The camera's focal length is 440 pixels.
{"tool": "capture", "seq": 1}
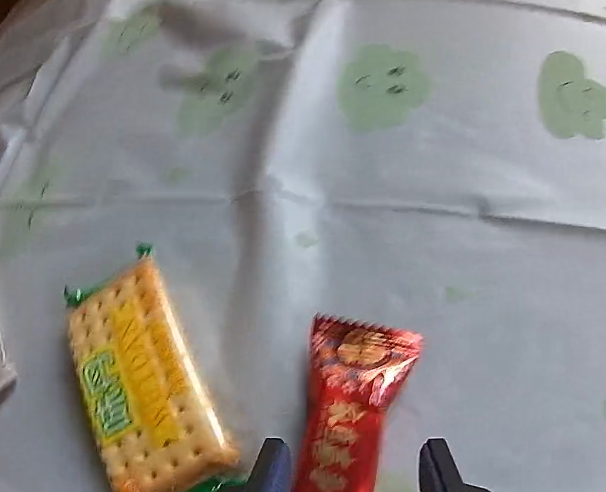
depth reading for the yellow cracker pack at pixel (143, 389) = 14.1 centimetres
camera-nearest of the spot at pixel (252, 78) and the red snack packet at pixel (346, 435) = the red snack packet at pixel (346, 435)
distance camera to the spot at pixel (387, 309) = 15.3 centimetres
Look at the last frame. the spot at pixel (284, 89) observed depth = 21.6 centimetres
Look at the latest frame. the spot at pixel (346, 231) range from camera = 17.2 centimetres
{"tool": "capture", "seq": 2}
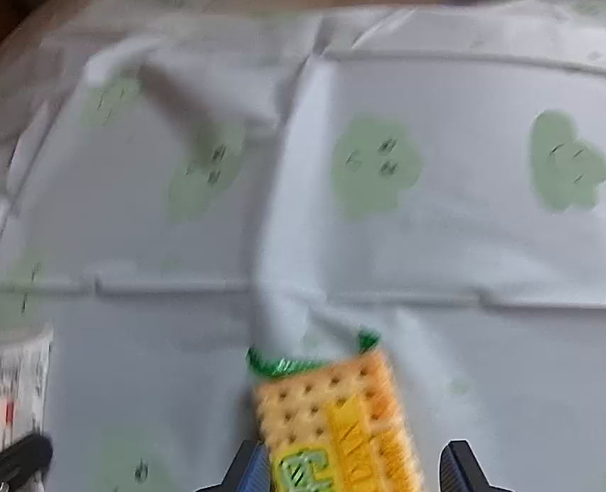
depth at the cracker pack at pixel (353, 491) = 12.0 centimetres
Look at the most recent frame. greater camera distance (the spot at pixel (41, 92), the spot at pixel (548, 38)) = the spot at pixel (41, 92)
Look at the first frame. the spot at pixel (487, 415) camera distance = 12.6 centimetres
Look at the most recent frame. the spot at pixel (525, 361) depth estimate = 14.6 centimetres
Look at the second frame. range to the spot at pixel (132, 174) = 25.0 centimetres
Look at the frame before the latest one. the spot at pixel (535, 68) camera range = 19.4 centimetres
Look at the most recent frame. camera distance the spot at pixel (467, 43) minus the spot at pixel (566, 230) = 8.0 centimetres
